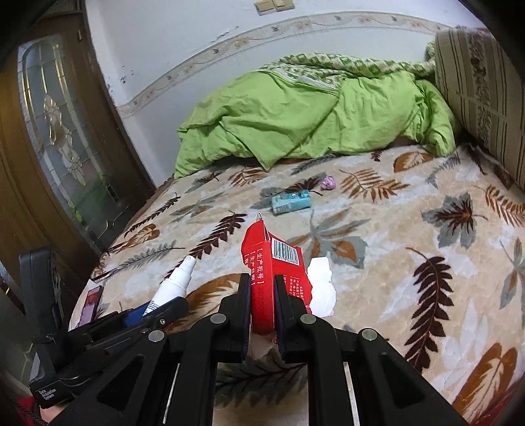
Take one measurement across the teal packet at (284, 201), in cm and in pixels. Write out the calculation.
True size ≈ 7.8 cm
Edge pixels: (271, 205), (309, 196)
Apparent size = sqrt((309 - 271)^2 + (205 - 196)^2) = 39 px
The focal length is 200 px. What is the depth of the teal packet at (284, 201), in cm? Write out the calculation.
Distance from the camera = focal length * true size / apparent size = 200 * 7.8 / 39 = 40.0 cm
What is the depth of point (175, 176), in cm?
79.9
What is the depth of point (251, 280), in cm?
11.0
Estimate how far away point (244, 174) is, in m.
0.602
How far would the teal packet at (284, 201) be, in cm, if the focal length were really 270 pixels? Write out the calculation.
Distance from the camera = focal length * true size / apparent size = 270 * 7.8 / 39 = 54.0 cm
